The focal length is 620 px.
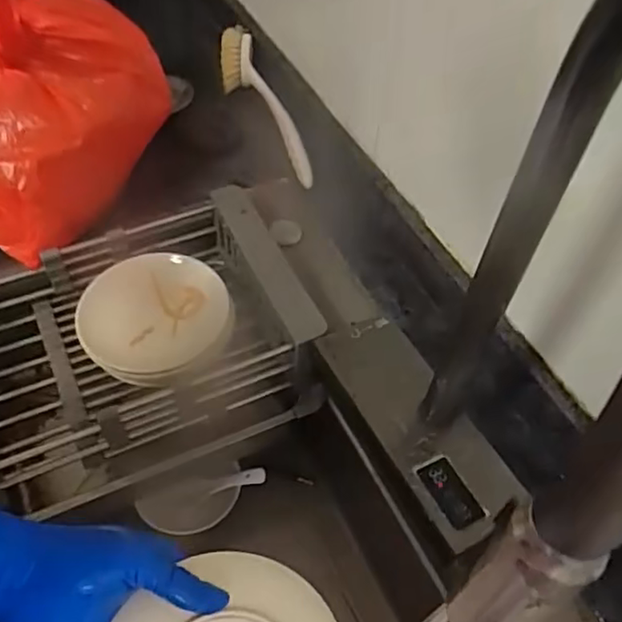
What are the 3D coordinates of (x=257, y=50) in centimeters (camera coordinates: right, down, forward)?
(-7.3, -34.7, 87.8)

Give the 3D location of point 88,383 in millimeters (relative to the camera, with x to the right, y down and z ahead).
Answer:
(-229, 76, 631)

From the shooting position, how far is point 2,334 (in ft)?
2.147

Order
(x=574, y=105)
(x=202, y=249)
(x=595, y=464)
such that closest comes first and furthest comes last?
(x=595, y=464) < (x=574, y=105) < (x=202, y=249)

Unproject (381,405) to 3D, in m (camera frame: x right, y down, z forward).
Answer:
(0.059, 0.081, 0.519)

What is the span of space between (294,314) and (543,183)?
29.3cm

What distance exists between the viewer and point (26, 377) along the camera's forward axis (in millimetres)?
641

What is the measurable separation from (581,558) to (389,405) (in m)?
0.331

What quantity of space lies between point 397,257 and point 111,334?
1.041ft

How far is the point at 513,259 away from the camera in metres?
0.384

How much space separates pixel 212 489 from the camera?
68.5cm

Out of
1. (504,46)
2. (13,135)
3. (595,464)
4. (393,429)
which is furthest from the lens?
(504,46)

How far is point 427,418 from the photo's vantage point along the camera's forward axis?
518mm

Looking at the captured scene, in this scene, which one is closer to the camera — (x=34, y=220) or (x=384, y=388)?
(x=384, y=388)

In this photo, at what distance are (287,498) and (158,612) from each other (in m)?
0.387

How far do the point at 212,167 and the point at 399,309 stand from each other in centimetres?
31.4

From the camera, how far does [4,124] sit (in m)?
0.587

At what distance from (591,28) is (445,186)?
125.0cm

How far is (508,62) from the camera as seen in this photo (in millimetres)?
1166

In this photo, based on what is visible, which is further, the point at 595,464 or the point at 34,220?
the point at 34,220

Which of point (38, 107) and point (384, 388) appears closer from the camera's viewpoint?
point (384, 388)

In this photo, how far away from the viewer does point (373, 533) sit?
100.5 cm

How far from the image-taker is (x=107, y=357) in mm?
587
